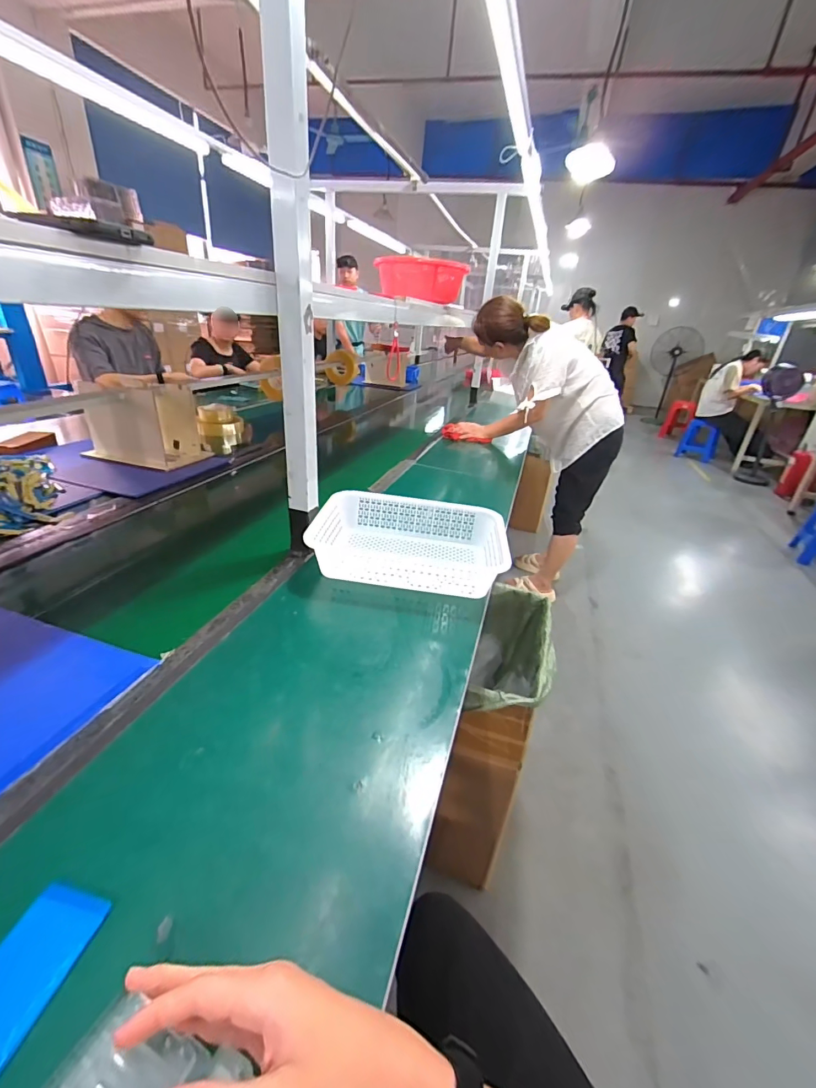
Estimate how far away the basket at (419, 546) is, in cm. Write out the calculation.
Endpoints: (305, 530), (511, 560)
Actual size ≈ 41.1 cm
Size in pixels = √((511 − 305)² + (560 − 530)²) = 208 px
Focal length ≈ 430 px
Depth = focal length × actual size ÷ size in pixels = 430 × 41.1 ÷ 208 = 85.0 cm
